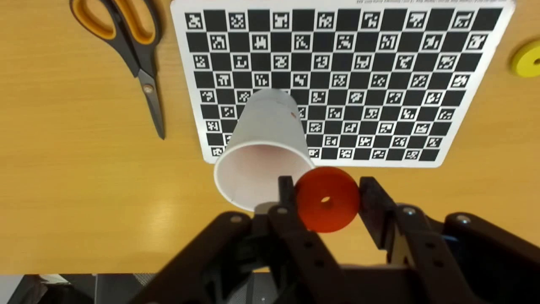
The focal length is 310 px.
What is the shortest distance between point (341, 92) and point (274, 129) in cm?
11.0

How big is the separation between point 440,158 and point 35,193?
608 mm

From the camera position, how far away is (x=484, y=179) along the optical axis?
1.405ft

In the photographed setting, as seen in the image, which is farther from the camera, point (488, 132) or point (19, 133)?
point (19, 133)

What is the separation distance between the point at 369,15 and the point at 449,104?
5.33 inches

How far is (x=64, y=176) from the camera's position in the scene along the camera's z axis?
1.544 ft

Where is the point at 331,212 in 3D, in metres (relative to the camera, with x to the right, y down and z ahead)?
(0.033, 0.032, 0.168)

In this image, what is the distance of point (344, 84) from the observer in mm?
319

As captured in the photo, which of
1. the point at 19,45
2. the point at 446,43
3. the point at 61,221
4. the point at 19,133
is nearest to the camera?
the point at 446,43

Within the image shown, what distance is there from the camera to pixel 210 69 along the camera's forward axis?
0.31m

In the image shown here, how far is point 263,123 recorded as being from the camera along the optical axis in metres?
0.26

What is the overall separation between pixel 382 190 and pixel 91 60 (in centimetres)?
32.3

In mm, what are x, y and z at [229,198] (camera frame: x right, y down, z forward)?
(-39, 42, 288)

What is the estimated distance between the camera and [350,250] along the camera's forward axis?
59.5cm

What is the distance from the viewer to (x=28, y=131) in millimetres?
407

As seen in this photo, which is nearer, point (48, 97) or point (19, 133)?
point (48, 97)

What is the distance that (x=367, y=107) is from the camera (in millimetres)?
335

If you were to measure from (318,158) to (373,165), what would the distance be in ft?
0.23

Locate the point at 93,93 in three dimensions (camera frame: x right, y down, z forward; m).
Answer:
(-0.204, -0.070, 0.357)

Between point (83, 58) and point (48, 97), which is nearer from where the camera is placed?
point (83, 58)

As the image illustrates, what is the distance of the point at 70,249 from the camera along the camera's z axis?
0.65m

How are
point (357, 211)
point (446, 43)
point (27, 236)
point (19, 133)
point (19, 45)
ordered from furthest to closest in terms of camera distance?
point (27, 236)
point (19, 133)
point (19, 45)
point (446, 43)
point (357, 211)

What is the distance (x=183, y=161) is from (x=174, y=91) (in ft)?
0.38
